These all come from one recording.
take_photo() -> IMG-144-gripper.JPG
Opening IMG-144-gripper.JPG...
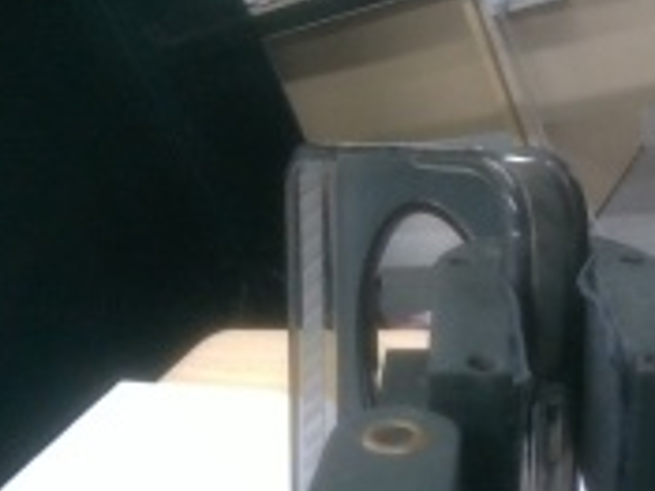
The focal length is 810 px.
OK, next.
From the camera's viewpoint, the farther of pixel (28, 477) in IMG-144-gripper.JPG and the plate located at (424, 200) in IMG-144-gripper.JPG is pixel (28, 477) in IMG-144-gripper.JPG.
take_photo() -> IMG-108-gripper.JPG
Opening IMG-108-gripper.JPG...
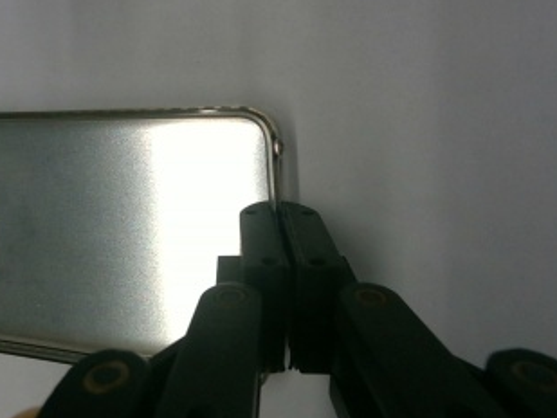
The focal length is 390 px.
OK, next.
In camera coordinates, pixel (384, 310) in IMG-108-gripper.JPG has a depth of sixty-six millimetres.
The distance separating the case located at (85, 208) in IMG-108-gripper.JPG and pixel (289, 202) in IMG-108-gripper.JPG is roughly sixty-four millimetres.
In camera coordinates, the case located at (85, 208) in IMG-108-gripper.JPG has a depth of one hundred fifteen millimetres.
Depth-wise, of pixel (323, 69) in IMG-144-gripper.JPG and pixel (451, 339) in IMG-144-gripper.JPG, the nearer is pixel (451, 339) in IMG-144-gripper.JPG.
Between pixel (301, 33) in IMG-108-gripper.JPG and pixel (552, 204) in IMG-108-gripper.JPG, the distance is seventy-five millimetres.
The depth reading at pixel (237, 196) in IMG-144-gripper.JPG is one thousand six hundred fifteen millimetres.
